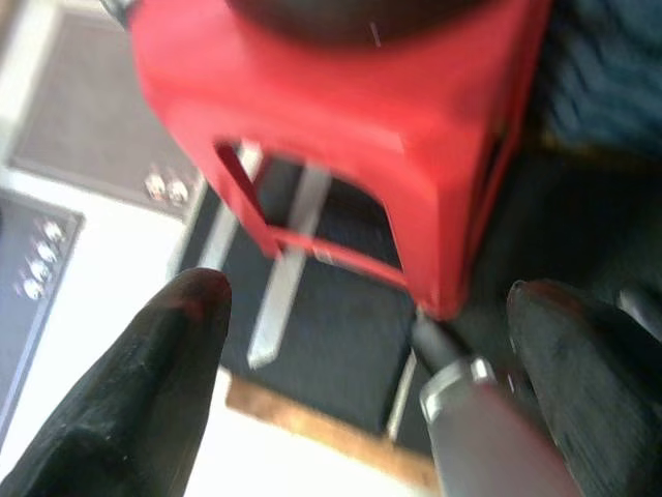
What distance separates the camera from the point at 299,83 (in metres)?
0.244

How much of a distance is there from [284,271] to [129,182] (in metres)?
0.380

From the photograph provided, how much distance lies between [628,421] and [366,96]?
20.4 cm

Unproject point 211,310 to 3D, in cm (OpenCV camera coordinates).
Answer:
(-2.4, 1.2, 8.4)

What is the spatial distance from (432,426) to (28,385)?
0.805 metres

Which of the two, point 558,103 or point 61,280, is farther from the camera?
point 61,280

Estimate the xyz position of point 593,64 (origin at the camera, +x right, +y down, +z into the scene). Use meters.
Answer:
(0.274, -0.193, 0.443)

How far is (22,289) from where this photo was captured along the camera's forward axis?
32.10 inches

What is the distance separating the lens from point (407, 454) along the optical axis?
0.662 m

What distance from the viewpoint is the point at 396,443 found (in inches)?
26.16

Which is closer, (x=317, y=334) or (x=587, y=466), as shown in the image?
(x=587, y=466)

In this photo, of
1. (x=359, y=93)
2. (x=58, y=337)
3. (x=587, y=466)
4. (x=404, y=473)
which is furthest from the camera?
(x=58, y=337)

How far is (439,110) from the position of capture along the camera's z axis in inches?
8.82

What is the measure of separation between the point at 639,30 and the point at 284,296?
52.2 cm

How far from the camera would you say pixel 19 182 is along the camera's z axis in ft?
2.813

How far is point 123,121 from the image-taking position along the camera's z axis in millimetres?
824

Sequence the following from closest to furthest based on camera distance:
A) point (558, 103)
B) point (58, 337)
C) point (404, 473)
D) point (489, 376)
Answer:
point (489, 376) < point (558, 103) < point (404, 473) < point (58, 337)

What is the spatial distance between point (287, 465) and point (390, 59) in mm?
673

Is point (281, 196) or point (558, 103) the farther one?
point (281, 196)

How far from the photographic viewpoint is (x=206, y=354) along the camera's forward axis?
0.261ft

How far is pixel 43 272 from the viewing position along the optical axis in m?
0.811

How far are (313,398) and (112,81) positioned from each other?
0.728 meters

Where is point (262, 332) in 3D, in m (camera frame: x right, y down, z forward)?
(-0.113, 0.133, 0.656)
